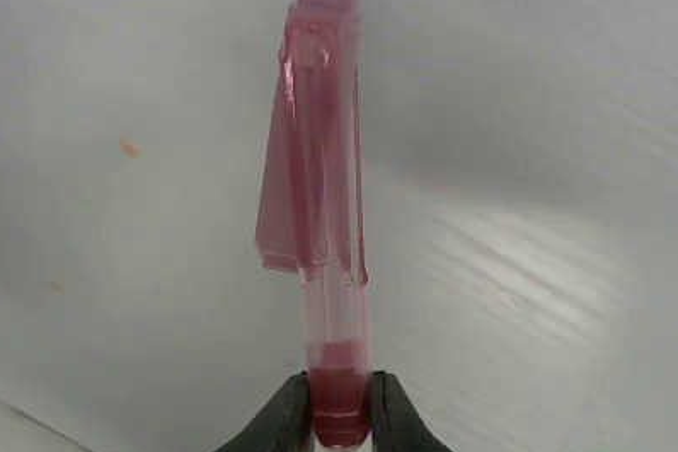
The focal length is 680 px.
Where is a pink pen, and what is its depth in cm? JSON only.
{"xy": [309, 234], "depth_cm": 12.4}
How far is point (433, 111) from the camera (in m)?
0.19
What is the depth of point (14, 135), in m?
0.23
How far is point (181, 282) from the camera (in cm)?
23.9
